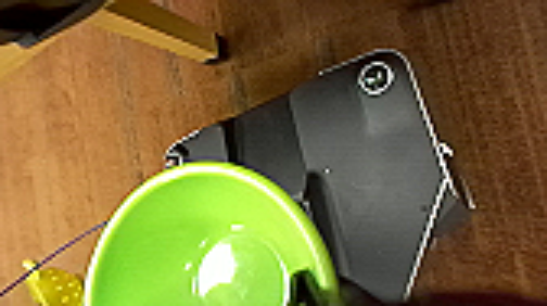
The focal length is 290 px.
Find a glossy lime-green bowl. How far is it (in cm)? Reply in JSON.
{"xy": [206, 252], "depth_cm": 18.2}
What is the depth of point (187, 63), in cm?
113.1
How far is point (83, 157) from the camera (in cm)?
157.4
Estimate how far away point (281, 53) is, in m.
0.909
